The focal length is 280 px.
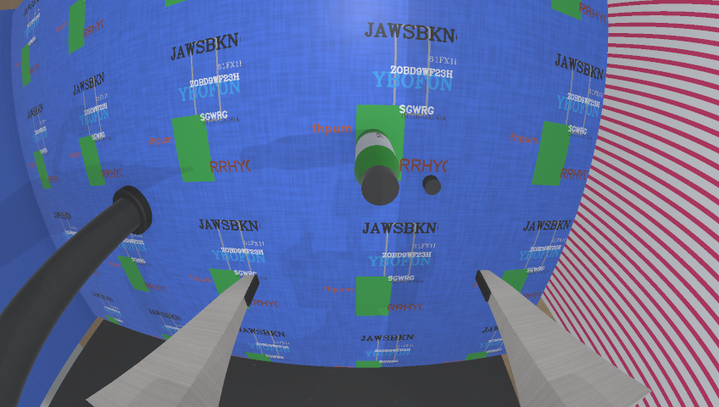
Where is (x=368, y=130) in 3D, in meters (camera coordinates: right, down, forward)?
(0.011, -0.089, 0.326)

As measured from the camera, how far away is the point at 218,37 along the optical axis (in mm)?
271

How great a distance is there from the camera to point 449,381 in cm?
56.3

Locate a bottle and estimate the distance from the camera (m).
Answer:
(376, 166), 0.219 m

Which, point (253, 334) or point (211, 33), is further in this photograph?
point (253, 334)

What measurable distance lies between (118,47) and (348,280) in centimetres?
53.4

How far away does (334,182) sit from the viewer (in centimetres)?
36.1

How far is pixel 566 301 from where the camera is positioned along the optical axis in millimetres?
608

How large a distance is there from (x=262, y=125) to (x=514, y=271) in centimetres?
47.2

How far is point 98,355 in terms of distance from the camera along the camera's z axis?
484 millimetres

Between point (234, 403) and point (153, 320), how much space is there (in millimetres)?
293

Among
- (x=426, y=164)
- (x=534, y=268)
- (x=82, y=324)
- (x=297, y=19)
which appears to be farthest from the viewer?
(x=82, y=324)

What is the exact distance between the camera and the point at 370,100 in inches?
12.33

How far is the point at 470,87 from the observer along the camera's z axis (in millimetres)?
303

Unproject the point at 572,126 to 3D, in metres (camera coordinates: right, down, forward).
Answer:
(0.319, -0.115, 0.316)

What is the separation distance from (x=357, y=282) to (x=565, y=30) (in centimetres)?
50.6

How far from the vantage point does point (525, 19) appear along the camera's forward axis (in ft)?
0.837

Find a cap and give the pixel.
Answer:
(431, 185)

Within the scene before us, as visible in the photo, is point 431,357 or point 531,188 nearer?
point 531,188
